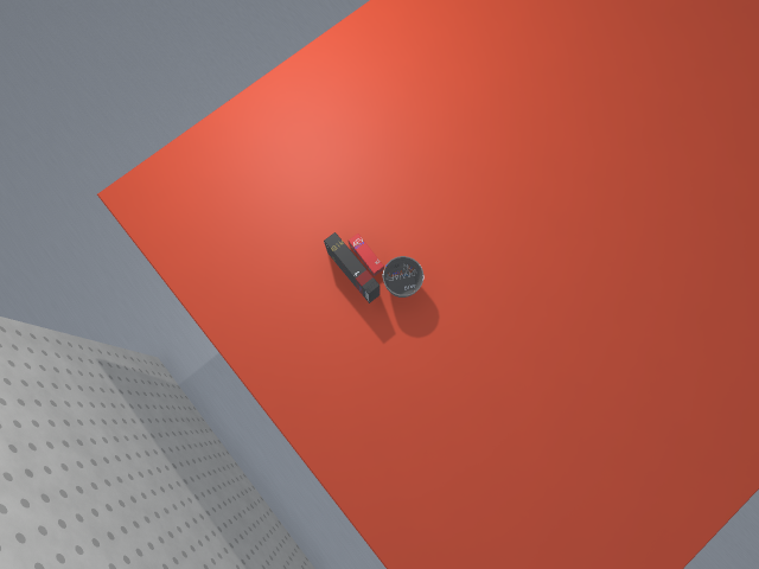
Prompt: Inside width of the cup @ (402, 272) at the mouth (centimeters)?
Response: around 5.1 cm

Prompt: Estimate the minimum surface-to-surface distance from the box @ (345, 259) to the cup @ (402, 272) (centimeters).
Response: around 0.7 cm

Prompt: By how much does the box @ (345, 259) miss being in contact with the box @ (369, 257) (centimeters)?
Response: around 1.0 cm

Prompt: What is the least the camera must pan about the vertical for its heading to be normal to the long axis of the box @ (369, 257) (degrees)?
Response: around 53 deg

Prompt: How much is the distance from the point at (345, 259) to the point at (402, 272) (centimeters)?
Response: around 9.1 cm

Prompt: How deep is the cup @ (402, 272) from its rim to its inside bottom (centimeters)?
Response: around 4.1 cm

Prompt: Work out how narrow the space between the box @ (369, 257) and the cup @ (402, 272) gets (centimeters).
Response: around 1.1 cm

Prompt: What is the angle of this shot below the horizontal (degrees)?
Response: around 76 deg

